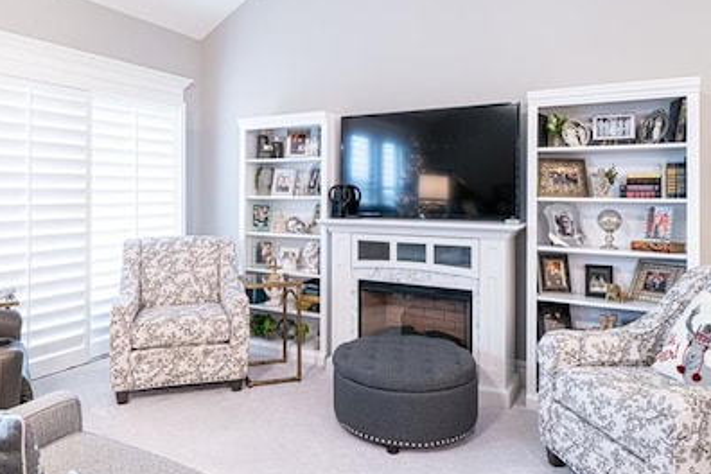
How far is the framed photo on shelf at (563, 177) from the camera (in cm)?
325.6
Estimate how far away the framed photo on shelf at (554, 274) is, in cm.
325.4
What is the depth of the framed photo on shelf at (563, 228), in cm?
330.5
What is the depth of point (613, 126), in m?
3.125
